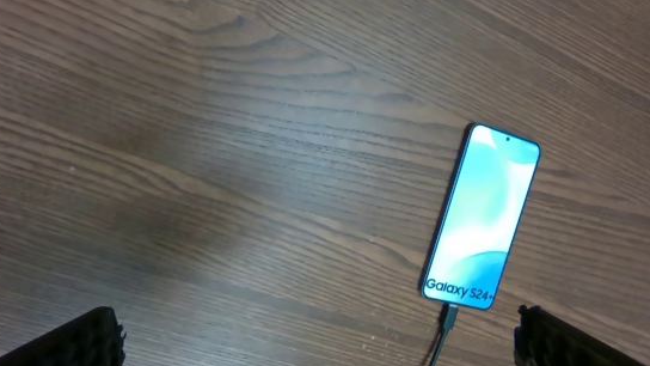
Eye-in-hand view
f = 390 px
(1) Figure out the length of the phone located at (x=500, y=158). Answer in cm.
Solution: about 15 centimetres
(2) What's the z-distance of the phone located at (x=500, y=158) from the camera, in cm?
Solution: about 34 centimetres
